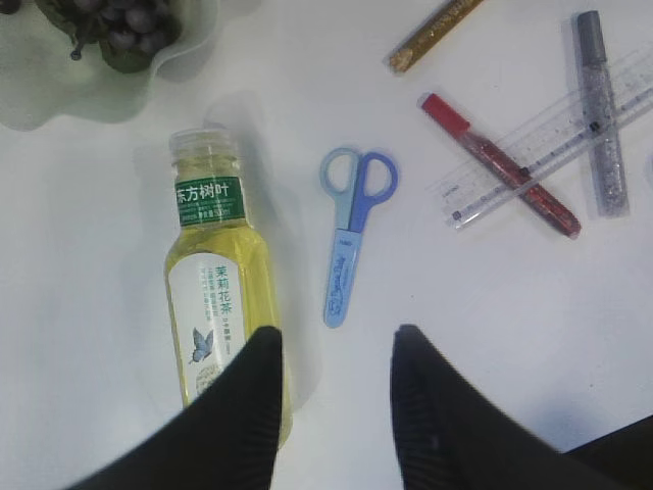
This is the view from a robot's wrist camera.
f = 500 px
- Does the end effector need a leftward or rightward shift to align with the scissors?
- Right.
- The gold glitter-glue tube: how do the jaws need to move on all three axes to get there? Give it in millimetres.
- Right 73 mm / up 82 mm / forward 255 mm.
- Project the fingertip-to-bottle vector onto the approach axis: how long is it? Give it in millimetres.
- 167 mm.
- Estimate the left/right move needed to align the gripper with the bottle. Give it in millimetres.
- Left 68 mm.
